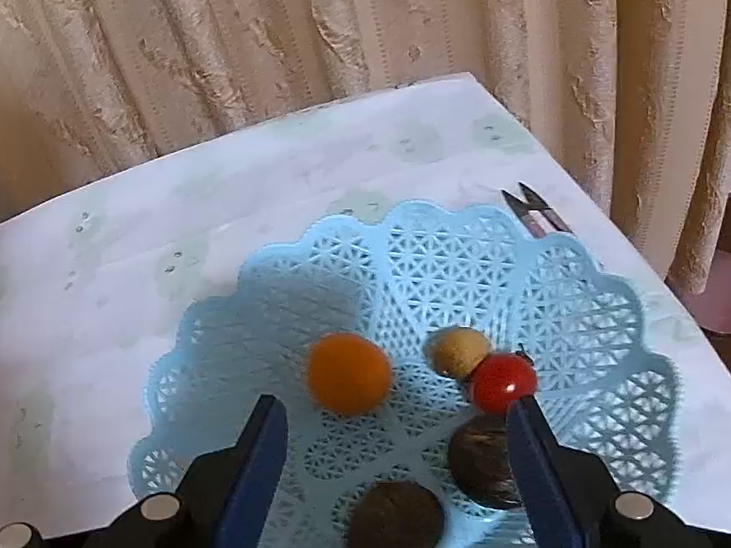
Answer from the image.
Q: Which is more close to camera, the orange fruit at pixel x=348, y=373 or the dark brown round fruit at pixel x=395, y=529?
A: The dark brown round fruit.
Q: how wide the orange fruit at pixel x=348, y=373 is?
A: 3.9 cm.
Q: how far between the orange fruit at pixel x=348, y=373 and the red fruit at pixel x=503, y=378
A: 6.8 cm.
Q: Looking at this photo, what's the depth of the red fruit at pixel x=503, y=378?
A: 21.3 cm.
